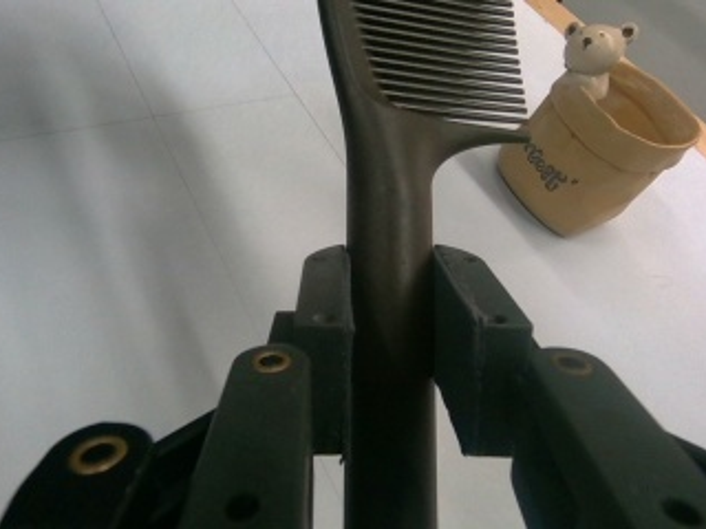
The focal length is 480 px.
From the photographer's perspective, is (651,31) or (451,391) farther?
(651,31)

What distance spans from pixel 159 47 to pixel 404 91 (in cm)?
28.0

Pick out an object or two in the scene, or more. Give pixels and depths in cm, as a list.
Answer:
- bear cup (596, 155): 25.3 cm
- comb (398, 175): 8.8 cm

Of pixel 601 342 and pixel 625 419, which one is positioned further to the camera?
pixel 601 342

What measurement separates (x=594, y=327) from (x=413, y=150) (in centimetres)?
22.0

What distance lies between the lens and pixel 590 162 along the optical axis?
256mm

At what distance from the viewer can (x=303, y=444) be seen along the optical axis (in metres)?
0.052

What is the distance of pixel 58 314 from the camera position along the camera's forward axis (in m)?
0.199

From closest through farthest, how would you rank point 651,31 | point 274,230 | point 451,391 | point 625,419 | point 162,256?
1. point 625,419
2. point 451,391
3. point 162,256
4. point 274,230
5. point 651,31

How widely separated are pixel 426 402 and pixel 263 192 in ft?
0.654

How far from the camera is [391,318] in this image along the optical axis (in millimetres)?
84

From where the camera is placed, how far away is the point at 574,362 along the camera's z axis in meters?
0.070

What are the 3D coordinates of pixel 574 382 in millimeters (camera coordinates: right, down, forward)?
(30, 16, 66)

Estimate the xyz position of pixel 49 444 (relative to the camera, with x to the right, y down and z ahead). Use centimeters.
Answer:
(-11.1, 6.6, 17.2)

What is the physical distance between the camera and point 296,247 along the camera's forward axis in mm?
247

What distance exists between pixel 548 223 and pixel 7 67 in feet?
1.082

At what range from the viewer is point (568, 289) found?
0.276 metres

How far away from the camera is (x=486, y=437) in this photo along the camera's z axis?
74 millimetres
